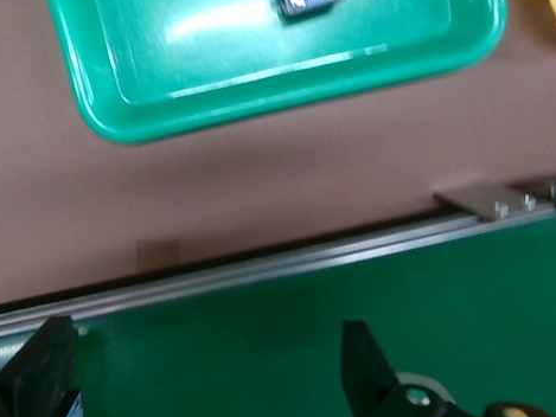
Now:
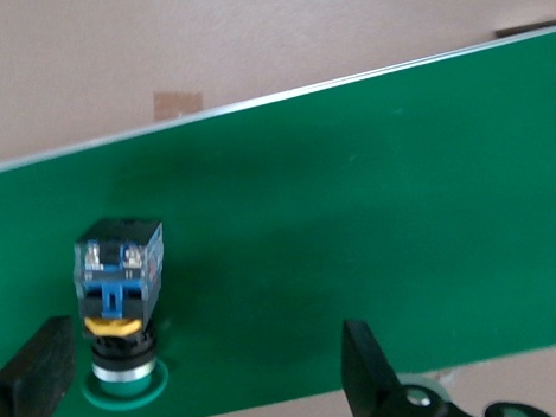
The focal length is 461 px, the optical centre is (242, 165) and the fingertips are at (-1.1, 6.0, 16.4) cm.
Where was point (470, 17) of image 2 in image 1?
[413, 180]
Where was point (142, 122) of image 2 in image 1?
[125, 264]
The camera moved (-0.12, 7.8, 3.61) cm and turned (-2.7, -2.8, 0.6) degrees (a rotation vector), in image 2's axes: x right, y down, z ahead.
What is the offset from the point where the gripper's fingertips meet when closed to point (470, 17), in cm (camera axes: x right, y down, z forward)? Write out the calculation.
In image 1: (413, 180)
Lens distortion: small
With the camera's turn undone = (413, 180) rotated by (2.7, 2.8, -0.6) degrees = (439, 156)
Shift in y = 156 - 17 = 139 px
Pixels from centre = 156 - 165 = -9 px
Depth = (focal length * move down - pixels from centre * move ahead) / shift = (461 * 7.8 - (-9) * 3.61) / 139 = (3595.8 - (-32.49)) / 139 = 3628.29 / 139 = 26.1 cm
Right of the camera: about 13.0 cm
Down from the camera: about -8.5 cm
From the fingertips = (right, down, depth) - fingertips = (13.0, -8.5, 26.1) - (-1.1, 6.0, 16.4) = (14.1, -14.5, 9.7) cm
If I closed now, would that point be between the fingertips? no
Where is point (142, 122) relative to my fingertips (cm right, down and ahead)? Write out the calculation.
In image 1: (125, 264)
Lens distortion: small
With the camera's turn undone = (125, 264) rotated by (2.7, 2.8, -0.6) degrees = (151, 242)
Shift in y = 242 - 122 = 120 px
Pixels from centre = 242 - 165 = 77 px
Depth = (focal length * move down - pixels from centre * move ahead) / shift = (461 * 7.8 - 77 * 3.61) / 120 = (3595.8 - 277.97) / 120 = 3317.83 / 120 = 27.6 cm
Right of the camera = (x - centre x) * depth / focal length = (142 - 242) * 27.6 / 461 = -6.0 cm
Down from the camera = (y - centre y) * depth / focal length = (122 - 165) * 27.6 / 461 = -2.6 cm
From the fingertips = (right, down, depth) - fingertips = (-6.0, -2.6, 27.6) - (-1.1, 6.0, 16.4) = (-4.9, -8.6, 11.2) cm
If I closed now, would that point be between the fingertips? no
